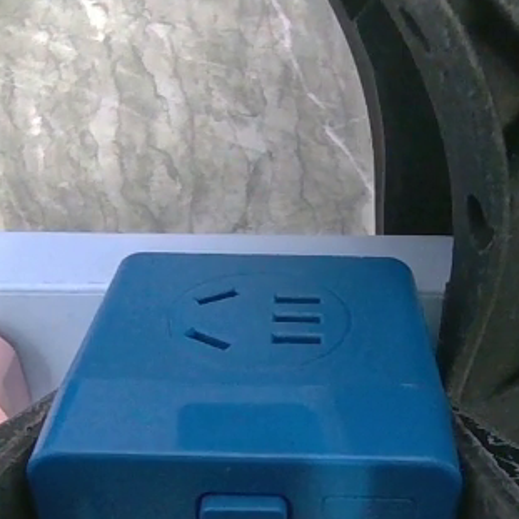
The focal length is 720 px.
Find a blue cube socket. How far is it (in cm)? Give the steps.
Position in the image: (246, 464)
Endpoints: (42, 431), (451, 431)
Size in the image = 451 - 42 = 409 px
True size ≈ 5.5 cm
Depth = focal length · true size / size in the image = 720 · 5.5 / 409 = 9.7 cm
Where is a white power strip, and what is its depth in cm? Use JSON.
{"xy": [19, 281], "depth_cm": 15.1}
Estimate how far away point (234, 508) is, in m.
0.10
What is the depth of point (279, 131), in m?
0.28
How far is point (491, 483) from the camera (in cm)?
9.3
